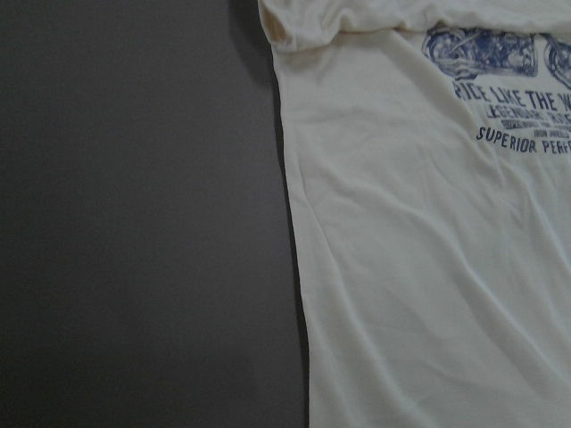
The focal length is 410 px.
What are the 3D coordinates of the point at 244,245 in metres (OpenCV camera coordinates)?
(-0.023, 0.017, 0.234)

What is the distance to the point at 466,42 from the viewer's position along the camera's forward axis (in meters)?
0.33

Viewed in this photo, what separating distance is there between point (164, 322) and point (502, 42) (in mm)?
339

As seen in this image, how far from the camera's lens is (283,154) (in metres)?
0.26

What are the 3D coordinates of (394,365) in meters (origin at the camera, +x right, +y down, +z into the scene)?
(0.063, 0.086, 0.240)

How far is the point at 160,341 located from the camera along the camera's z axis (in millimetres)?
210

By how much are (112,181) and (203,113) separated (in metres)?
0.07

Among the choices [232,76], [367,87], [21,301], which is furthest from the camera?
[367,87]

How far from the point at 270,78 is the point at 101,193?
0.414ft

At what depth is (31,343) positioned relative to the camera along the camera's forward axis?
0.20 m

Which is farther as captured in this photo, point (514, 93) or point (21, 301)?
point (514, 93)

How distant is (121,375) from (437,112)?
0.27 meters

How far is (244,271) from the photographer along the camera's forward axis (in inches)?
9.06

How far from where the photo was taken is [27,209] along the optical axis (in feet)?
0.69

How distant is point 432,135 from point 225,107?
149 millimetres

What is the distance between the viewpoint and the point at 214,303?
22.2cm

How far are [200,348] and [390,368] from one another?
10.9 centimetres

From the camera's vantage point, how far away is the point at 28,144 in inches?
8.68

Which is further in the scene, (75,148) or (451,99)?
(451,99)

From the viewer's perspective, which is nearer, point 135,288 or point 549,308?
point 135,288

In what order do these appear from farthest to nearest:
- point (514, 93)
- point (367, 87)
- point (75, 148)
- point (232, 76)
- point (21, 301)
point (514, 93)
point (367, 87)
point (232, 76)
point (75, 148)
point (21, 301)

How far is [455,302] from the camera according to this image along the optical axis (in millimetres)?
262

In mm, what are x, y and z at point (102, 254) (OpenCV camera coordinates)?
(-95, 20, 214)
